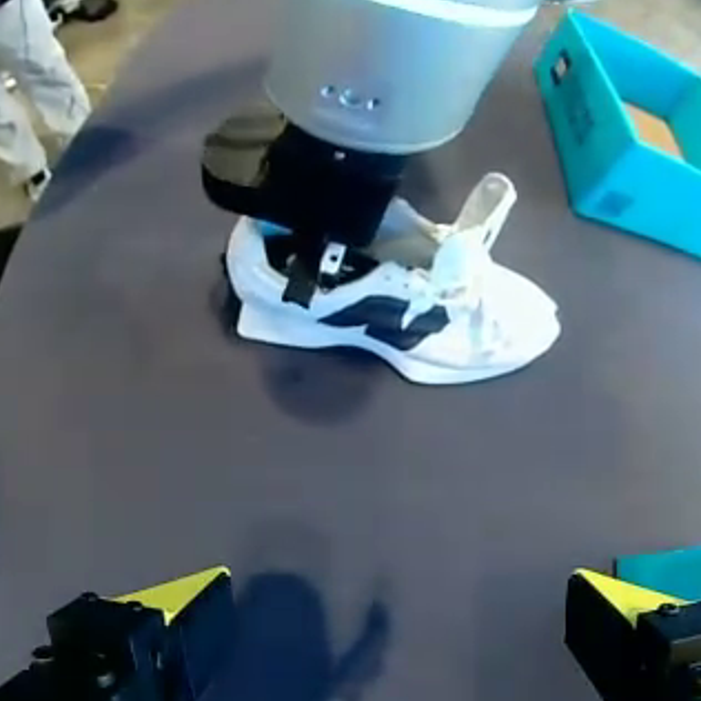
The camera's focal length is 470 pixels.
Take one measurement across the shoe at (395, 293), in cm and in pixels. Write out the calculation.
Actual size ≈ 23.5 cm
Edges: (237, 321), (510, 273)
Apparent size = √((510 − 237)² + (321 − 273)²) = 277 px
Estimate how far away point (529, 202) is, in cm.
51.1
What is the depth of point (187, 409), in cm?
35.7
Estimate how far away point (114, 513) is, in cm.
31.8
